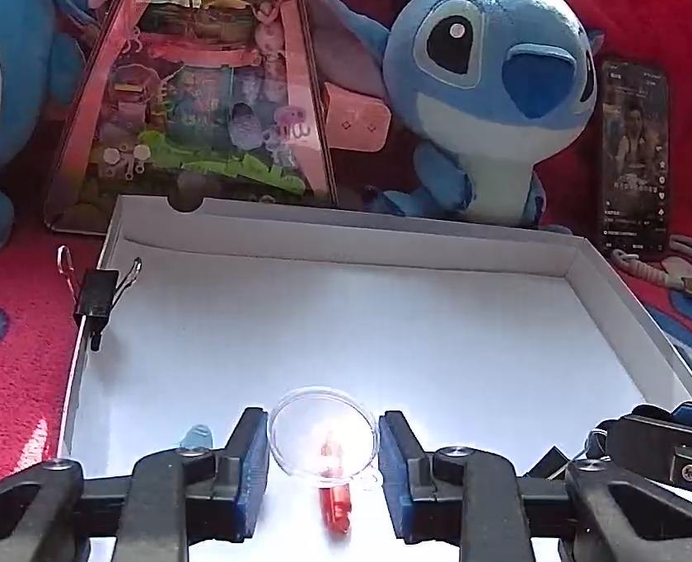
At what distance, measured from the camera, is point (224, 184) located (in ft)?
1.133

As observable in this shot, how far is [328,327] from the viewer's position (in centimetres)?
31.3

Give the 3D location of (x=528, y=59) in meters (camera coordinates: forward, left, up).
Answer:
(0.318, -0.103, 0.123)

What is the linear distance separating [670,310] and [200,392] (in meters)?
0.344

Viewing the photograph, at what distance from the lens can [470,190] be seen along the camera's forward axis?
1.208ft

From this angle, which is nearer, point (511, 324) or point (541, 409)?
point (541, 409)

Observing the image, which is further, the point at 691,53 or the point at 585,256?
the point at 691,53

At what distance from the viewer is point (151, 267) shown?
318mm

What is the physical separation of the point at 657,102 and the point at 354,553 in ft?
1.455

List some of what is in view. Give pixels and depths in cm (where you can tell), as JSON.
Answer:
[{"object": "clear round dish", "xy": [321, 444]}, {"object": "big-eared blue plush", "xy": [486, 85], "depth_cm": 32.7}, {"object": "white tray", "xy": [571, 312], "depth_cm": 37.2}, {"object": "phone", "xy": [633, 161], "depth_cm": 46.3}]

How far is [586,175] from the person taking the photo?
470mm

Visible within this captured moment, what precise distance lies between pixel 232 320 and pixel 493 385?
13.5cm

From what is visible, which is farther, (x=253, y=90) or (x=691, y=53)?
(x=691, y=53)

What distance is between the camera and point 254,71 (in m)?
0.318

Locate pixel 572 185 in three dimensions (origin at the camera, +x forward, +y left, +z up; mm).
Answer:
(471, -183, 77)

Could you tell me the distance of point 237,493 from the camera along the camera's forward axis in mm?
102

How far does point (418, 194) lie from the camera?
0.385 metres

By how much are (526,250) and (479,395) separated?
0.130 meters
